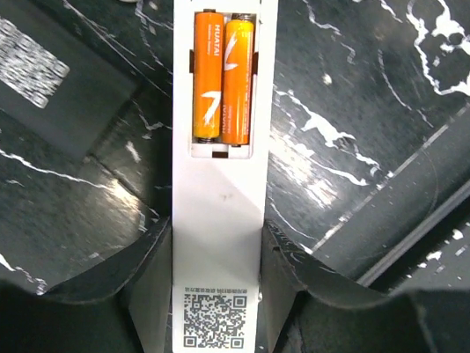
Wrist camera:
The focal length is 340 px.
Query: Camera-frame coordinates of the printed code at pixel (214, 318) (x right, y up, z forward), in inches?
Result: (-0.1, -2.2, 5.4)
